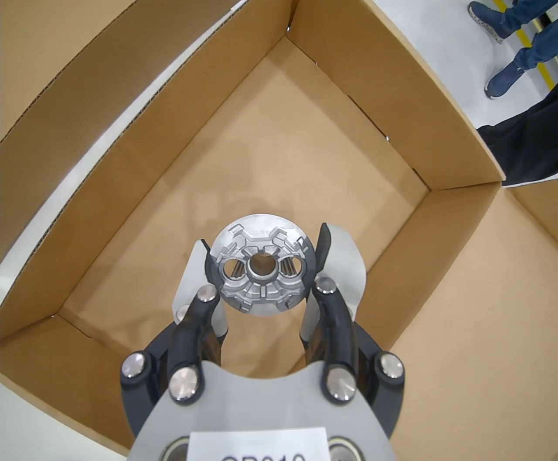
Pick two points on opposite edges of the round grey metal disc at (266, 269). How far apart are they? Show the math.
Actual size ≈ 5.4 cm
Edge pixels: (252, 215), (277, 312)
Apparent size = √((277 − 252)² + (312 − 215)²) = 100 px
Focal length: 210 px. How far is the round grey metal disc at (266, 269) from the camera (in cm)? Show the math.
Depth = focal length × actual size / apparent size = 210 × 5.4 / 100 = 11.3 cm
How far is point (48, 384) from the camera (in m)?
0.121
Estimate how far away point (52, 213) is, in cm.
15.5
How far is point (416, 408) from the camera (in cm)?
15.2
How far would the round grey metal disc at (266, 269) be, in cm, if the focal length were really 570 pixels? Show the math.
Depth = focal length × actual size / apparent size = 570 × 5.4 / 100 = 30.8 cm
